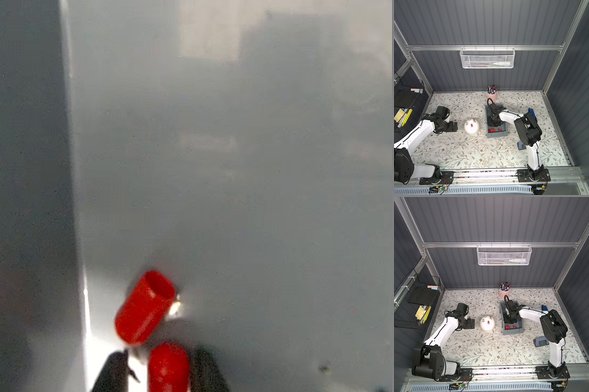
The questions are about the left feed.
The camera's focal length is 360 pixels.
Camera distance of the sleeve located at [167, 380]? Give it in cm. 9.5 cm
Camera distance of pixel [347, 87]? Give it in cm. 7.2 cm
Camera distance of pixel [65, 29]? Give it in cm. 8.2 cm
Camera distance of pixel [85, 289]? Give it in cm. 10.3 cm
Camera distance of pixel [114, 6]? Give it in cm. 7.8 cm
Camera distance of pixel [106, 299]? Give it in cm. 10.1 cm
